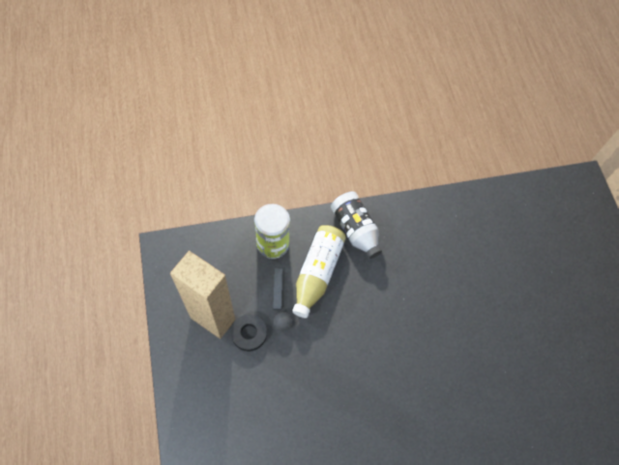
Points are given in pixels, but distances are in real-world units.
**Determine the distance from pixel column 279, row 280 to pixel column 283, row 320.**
9.5 cm

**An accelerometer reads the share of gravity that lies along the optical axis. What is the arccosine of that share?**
25°

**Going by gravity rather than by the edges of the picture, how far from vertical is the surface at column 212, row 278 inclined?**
90°

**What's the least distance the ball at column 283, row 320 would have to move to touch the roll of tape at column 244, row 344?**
1.6 cm

